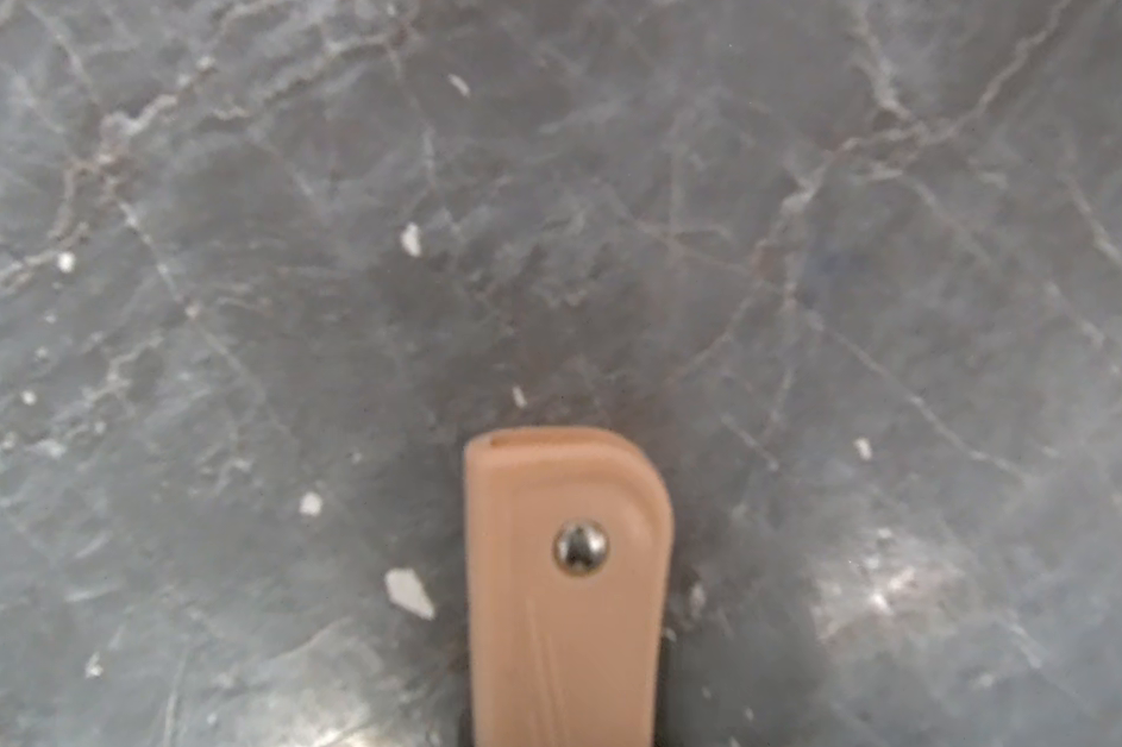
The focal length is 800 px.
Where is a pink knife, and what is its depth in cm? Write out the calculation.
Pixel: (566, 610)
Edges: (475, 739), (653, 739)
Size in the image = 653 - 475 = 178 px
Actual size ≈ 1.9 cm
Distance from the camera = focal length · actual size / size in the image = 800 · 1.9 / 178 = 8.5 cm
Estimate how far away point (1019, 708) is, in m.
0.094
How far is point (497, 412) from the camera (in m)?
0.089
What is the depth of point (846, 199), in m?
0.084
